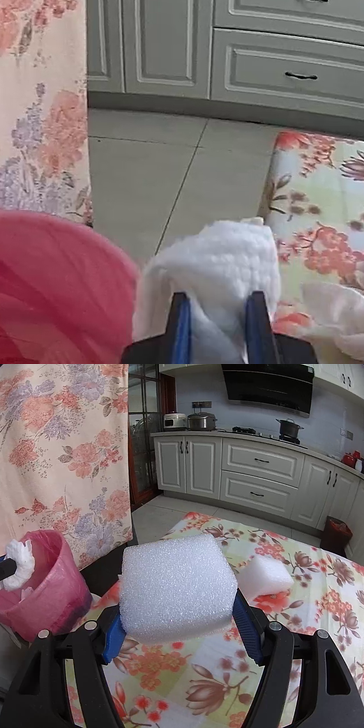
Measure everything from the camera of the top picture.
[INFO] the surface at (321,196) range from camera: 421 millimetres
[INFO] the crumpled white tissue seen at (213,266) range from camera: 119 millimetres
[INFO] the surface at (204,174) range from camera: 1540 millimetres
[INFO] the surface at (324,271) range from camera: 336 millimetres
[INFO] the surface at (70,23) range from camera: 543 millimetres
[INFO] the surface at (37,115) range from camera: 515 millimetres
